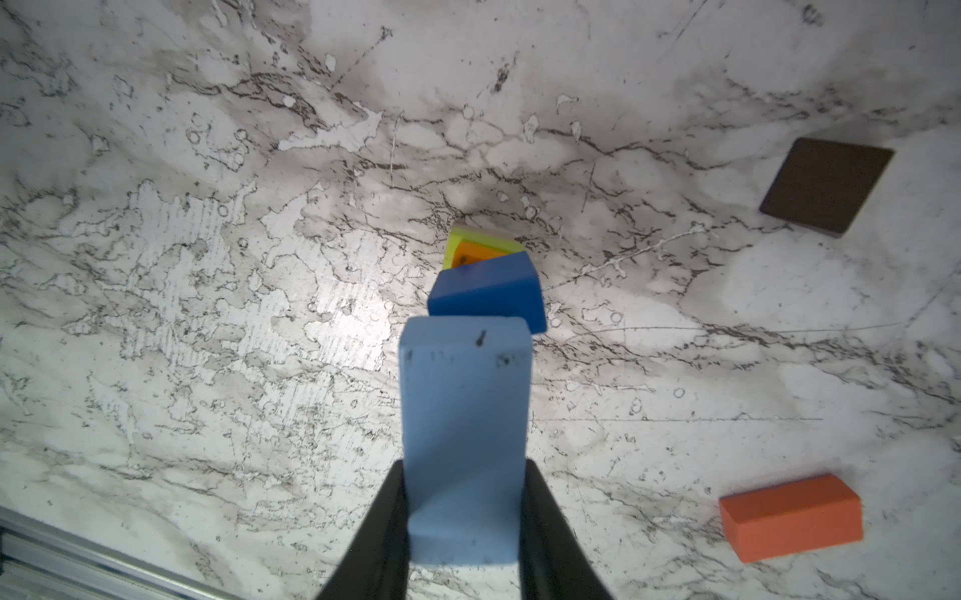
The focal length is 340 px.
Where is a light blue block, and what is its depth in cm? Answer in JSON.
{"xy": [465, 357], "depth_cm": 7.1}
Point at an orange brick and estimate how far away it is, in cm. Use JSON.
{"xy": [802, 515], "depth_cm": 17.5}
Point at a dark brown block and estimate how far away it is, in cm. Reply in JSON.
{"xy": [829, 173], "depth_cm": 13.0}
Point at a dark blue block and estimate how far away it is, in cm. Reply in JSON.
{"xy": [488, 288], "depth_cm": 8.6}
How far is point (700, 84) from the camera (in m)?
0.133
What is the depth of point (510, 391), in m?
0.072
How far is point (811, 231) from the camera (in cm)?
14.7
